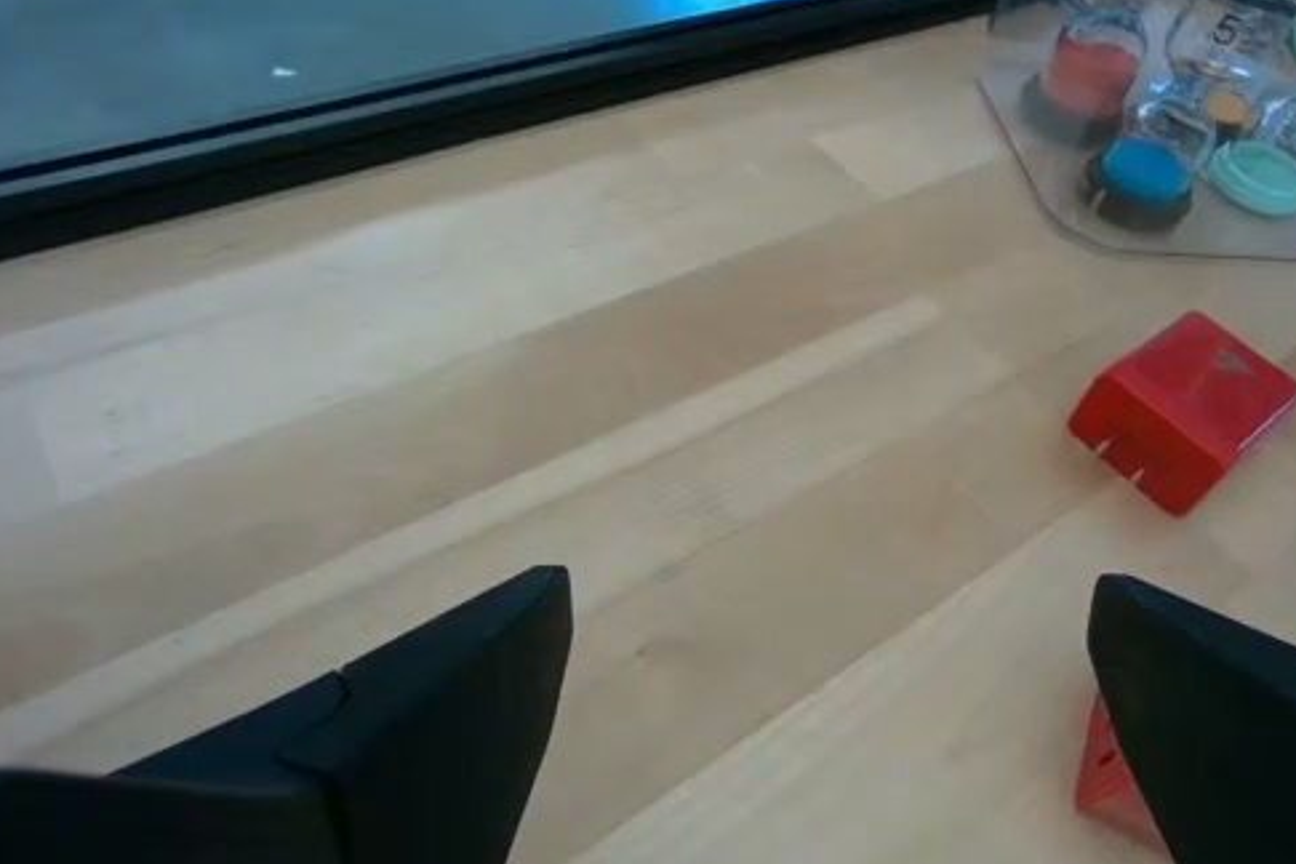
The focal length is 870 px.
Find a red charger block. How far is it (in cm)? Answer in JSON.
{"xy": [1193, 396], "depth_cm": 26.1}
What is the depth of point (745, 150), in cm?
34.7
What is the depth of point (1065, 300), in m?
0.322
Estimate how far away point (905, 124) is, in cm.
37.8
